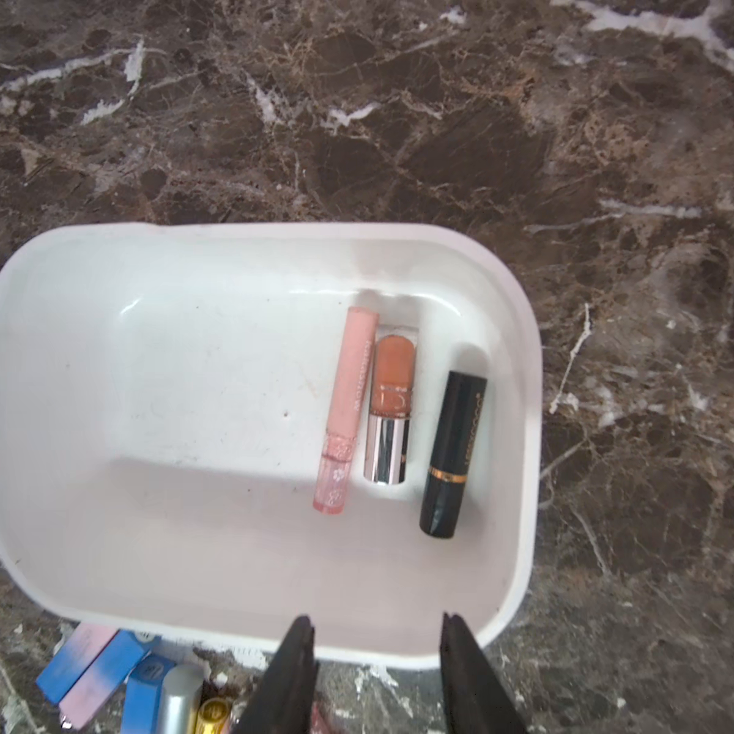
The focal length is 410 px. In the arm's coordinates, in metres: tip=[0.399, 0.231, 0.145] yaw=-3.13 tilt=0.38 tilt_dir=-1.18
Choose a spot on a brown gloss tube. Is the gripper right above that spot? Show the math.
Brown gloss tube: at (389, 414)
Going straight down, the gripper lands at: (410, 449)
Offset right in the image: about -0.011 m
Offset up in the image: about 0.018 m
Image right, in the arm's axes = (cos(yaw), sin(yaw)) = (cos(-3.13), sin(-3.13)) = (-1.000, -0.012)
Image up, in the arm's axes = (-sin(yaw), cos(yaw)) = (0.012, -1.000)
Move = offset right * image right + offset up * image up = -0.011 * (-1.000, -0.012) + 0.018 * (0.012, -1.000) = (0.011, -0.018) m
Goal = tip + move = (0.399, 0.231) + (0.011, -0.018) = (0.410, 0.213) m
Distance to move = sqrt(0.011^2 + (-0.018)^2) = 0.021 m
Lined up (within 0.02 m)? 0.021 >= 0.02, so no
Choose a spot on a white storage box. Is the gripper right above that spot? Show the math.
White storage box: at (161, 342)
Going straight down, the gripper lands at: (410, 449)
Offset right in the image: about -0.148 m
Offset up in the image: about 0.048 m
Image right, in the arm's axes = (cos(yaw), sin(yaw)) = (cos(-3.13), sin(-3.13)) = (-1.000, -0.012)
Image up, in the arm's axes = (-sin(yaw), cos(yaw)) = (0.012, -1.000)
Move = offset right * image right + offset up * image up = -0.148 * (-1.000, -0.012) + 0.048 * (0.012, -1.000) = (0.149, -0.046) m
Goal = tip + move = (0.399, 0.231) + (0.149, -0.046) = (0.548, 0.185) m
Distance to move = sqrt(0.149^2 + (-0.046)^2) = 0.156 m
Lined up (within 0.02 m)? 0.156 >= 0.02, so no
